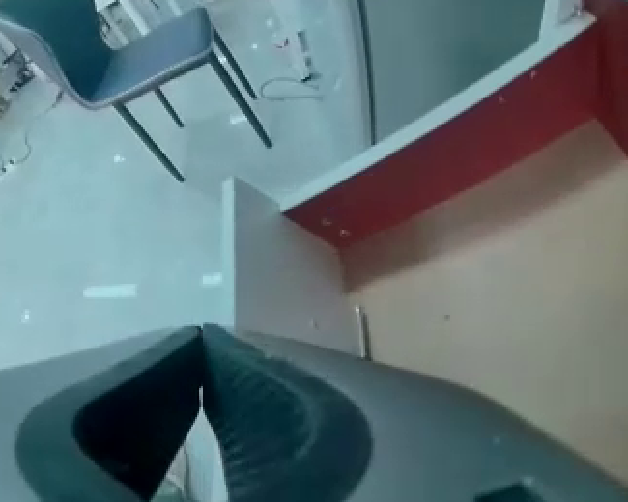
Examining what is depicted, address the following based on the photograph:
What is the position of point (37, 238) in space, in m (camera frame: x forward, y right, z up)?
(0.979, -1.278, -0.007)

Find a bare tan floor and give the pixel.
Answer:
(551,296)

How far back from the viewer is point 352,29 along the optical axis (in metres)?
0.45

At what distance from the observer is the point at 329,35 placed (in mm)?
533

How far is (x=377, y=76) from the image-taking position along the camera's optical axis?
1.823 ft

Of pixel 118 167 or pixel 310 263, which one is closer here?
pixel 310 263

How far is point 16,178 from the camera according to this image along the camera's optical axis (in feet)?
4.09

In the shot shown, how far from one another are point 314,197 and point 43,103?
311.8 cm

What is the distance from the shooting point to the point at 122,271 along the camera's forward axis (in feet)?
2.78

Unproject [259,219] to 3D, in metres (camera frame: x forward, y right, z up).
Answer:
(0.229, -0.042, 0.025)

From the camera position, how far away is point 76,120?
1351 mm

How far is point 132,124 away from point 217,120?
1.449 feet

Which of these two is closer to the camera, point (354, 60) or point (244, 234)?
point (244, 234)

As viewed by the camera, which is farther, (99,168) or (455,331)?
(99,168)

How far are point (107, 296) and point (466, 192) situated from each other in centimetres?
99.9

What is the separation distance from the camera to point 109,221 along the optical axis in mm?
942

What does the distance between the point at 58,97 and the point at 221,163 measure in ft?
7.23

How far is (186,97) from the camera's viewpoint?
3.833ft
